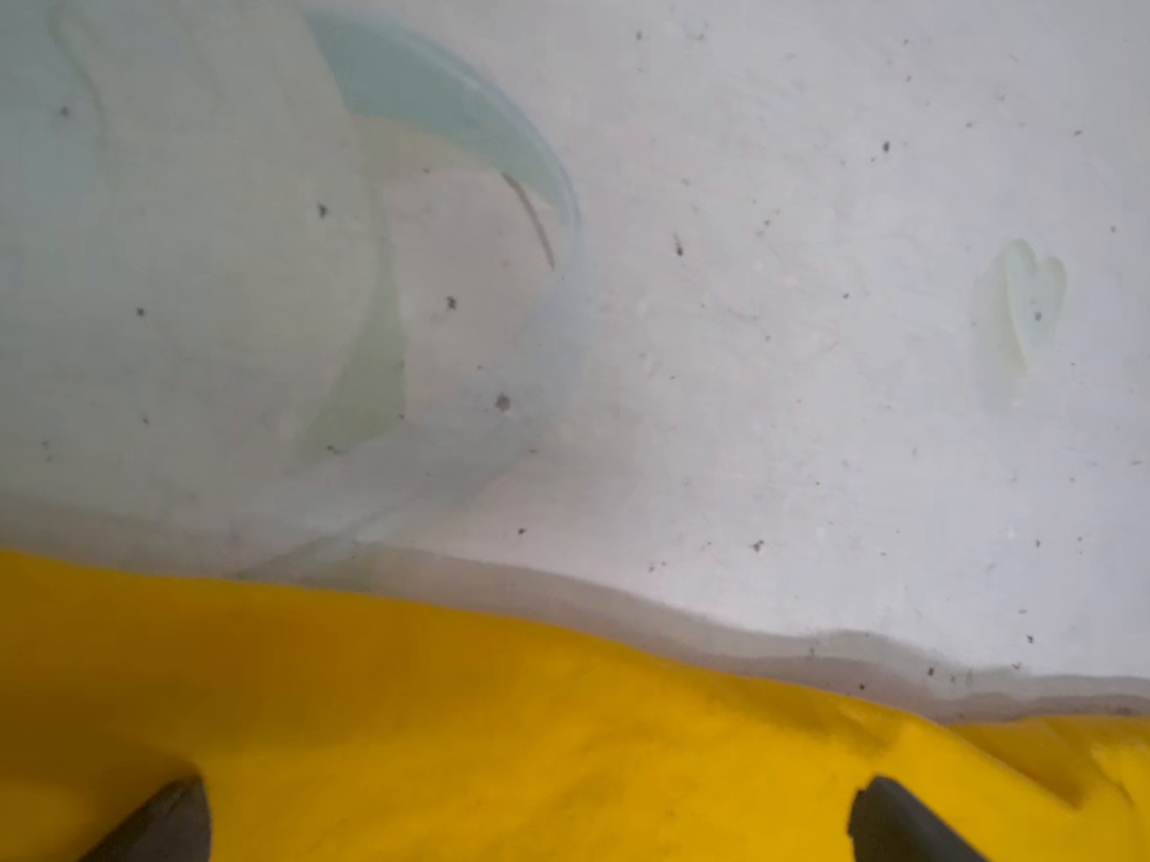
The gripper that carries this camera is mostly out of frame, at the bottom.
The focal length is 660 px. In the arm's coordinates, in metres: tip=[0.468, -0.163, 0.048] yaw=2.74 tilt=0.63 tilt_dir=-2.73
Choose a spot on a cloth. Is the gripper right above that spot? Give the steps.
Cloth: pixel (533, 854)
Spot straight below the gripper: (471, 762)
Error right in the image ≈ 0.013 m
Error up in the image ≈ -0.021 m
Image right, in the arm's axes = (cos(yaw), sin(yaw)) = (cos(2.74), sin(2.74)) = (-0.920, 0.391)
Image up, in the arm's axes = (-sin(yaw), cos(yaw)) = (-0.391, -0.920)
Move = error right × image right + error up × image up = 0.013 × (-0.920, 0.391) + (-0.021) × (-0.391, -0.920) = (-0.004, 0.024) m
Target = tip + move = (0.468, -0.163) + (-0.004, 0.024) = (0.464, -0.139) m
Length of the move = √((-0.004)² + 0.024²) = 0.024 m
Lined up (within 0.02 m)? 0.024 ≥ 0.02, so no
